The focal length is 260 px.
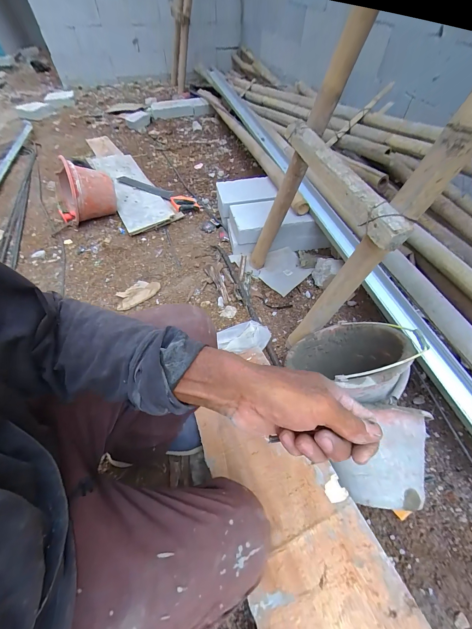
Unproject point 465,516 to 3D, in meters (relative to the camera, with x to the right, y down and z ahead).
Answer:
(0.548, 0.484, 0.616)

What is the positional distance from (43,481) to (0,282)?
0.20 metres

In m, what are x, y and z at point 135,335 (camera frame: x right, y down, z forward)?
(-0.109, 0.023, 0.279)

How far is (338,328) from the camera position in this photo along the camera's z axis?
2.494 feet

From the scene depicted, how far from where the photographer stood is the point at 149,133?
1.77 m

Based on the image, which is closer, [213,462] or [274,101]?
[213,462]

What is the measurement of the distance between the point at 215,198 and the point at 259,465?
4.203 ft

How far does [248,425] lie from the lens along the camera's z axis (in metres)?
0.24

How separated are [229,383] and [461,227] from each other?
1.26 m

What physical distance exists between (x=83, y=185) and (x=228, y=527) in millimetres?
1334

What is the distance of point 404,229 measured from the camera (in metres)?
0.47

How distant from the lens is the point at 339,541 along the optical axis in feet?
1.49

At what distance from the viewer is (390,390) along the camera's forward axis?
1.879ft

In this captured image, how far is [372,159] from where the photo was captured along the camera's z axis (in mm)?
1042

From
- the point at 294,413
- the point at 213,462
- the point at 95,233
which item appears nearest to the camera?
the point at 294,413

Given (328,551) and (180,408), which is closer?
(180,408)

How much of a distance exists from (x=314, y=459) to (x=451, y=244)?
3.504ft

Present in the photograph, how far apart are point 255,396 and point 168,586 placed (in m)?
0.33

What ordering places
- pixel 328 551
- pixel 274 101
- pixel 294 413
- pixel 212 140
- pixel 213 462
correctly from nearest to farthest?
pixel 294 413 → pixel 328 551 → pixel 213 462 → pixel 274 101 → pixel 212 140

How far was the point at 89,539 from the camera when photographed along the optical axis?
1.120 ft

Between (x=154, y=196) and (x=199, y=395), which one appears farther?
(x=154, y=196)

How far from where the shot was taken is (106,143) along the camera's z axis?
5.426ft

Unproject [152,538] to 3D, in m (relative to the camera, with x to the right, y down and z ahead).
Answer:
(-0.119, 0.317, 0.366)
